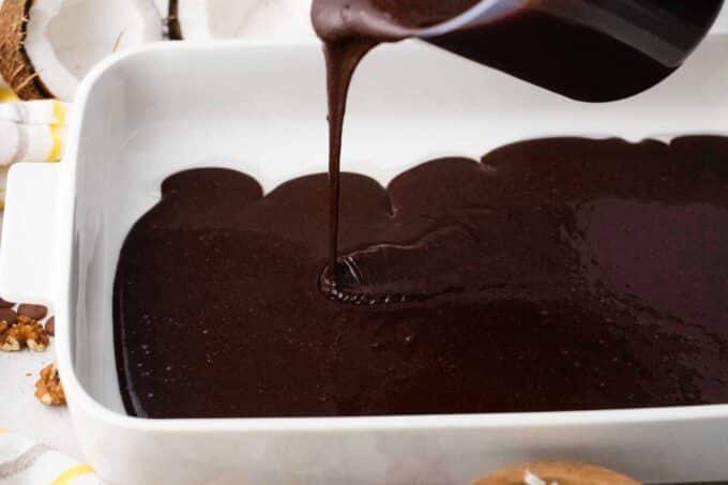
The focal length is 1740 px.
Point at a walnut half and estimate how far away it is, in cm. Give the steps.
Position in the image: (49, 387)
Edges: (46, 365), (52, 405)
Size in the image = √((52 − 46)² + (405 − 365)²) = 40 px
Physical size ≈ 2.4 cm
Depth = focal length × physical size ÷ size in the image = 1740 × 2.4 ÷ 40 = 104.4 cm
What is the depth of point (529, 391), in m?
0.998
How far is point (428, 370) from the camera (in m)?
1.009
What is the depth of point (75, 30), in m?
1.209
